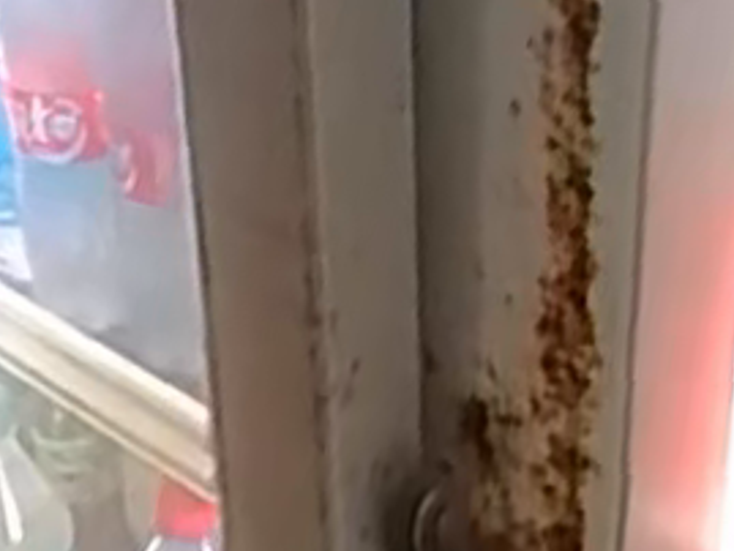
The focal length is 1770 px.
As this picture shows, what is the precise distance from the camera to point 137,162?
2.304 feet

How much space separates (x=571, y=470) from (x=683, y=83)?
113 mm

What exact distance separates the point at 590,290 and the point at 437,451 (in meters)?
0.086

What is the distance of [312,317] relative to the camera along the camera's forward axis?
0.438m

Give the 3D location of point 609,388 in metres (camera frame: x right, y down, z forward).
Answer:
(0.059, 0.027, 0.440)

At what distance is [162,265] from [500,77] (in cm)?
38.0

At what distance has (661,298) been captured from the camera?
1.743 ft

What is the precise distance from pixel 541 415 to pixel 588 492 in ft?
0.073

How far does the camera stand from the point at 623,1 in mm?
383

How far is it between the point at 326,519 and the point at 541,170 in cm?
11.7

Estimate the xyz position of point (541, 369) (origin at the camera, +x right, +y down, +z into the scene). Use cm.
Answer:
(4.3, 2.3, 45.1)

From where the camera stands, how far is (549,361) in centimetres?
44.7

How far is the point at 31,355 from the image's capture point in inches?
31.53

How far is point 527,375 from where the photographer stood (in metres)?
0.457

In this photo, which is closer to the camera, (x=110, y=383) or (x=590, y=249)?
(x=590, y=249)

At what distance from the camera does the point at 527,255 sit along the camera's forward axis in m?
0.438

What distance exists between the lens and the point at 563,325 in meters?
0.437

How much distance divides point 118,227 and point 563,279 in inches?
15.31

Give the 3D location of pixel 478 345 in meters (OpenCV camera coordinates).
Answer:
(0.029, 0.018, 0.465)
